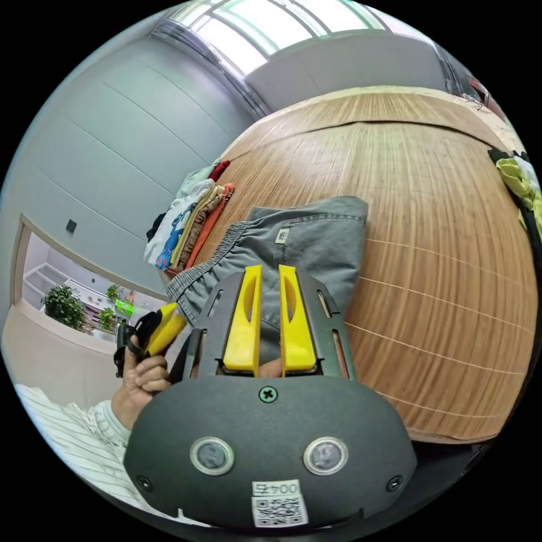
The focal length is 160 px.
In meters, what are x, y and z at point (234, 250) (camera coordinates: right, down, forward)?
(-0.084, -0.056, 0.332)

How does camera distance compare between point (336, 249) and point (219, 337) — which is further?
point (336, 249)

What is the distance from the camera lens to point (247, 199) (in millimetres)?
510

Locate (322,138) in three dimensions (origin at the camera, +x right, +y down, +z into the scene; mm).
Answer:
(184, -510, 435)

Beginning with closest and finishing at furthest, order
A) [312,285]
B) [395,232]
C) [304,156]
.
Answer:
[312,285], [395,232], [304,156]

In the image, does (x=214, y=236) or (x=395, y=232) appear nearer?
(x=395, y=232)

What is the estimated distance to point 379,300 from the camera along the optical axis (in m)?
0.196

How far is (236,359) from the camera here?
0.061m

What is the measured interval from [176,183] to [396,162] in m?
1.971

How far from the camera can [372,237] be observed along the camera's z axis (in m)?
0.235

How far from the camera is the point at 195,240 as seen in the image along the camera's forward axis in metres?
0.539

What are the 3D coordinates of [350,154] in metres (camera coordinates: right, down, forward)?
(0.216, -0.338, 0.332)

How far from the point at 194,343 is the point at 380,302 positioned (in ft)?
0.755

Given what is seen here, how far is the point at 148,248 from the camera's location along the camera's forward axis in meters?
0.588

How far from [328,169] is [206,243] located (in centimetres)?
46.5

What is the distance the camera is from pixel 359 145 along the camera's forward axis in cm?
32.6

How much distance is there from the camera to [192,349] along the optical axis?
0.064 metres

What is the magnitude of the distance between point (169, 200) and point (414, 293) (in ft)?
6.675

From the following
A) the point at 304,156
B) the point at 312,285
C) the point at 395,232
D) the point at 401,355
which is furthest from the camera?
the point at 304,156

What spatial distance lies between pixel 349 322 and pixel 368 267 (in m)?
0.092

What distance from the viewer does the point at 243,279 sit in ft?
0.339

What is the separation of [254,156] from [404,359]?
94.1 centimetres

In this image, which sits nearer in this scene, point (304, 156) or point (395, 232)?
point (395, 232)
